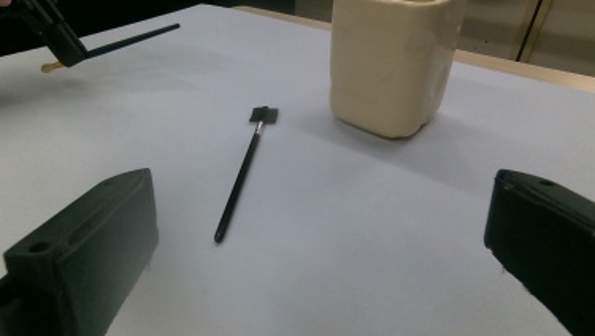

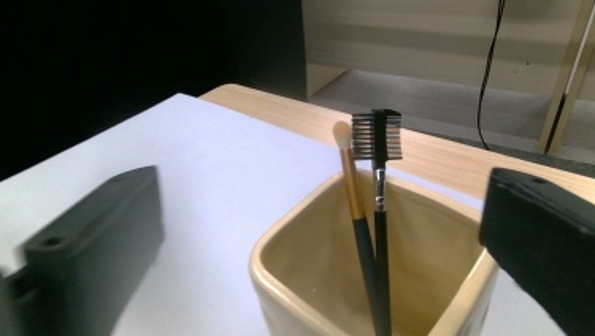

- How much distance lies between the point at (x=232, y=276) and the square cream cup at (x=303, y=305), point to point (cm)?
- 16.1 centimeters
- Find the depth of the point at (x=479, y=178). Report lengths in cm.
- 34.8 centimeters
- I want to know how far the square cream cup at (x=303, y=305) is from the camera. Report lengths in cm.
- 12.4 centimeters
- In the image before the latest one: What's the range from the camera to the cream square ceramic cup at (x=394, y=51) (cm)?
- 23.9 centimeters
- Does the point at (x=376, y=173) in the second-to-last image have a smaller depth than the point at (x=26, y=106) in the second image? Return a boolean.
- true
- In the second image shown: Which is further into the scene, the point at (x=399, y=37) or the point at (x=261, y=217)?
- the point at (x=399, y=37)
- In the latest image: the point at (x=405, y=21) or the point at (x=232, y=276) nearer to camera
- the point at (x=232, y=276)
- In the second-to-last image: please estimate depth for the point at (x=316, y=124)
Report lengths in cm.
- 31.3 centimeters
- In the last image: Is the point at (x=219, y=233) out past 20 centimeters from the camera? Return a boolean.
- true
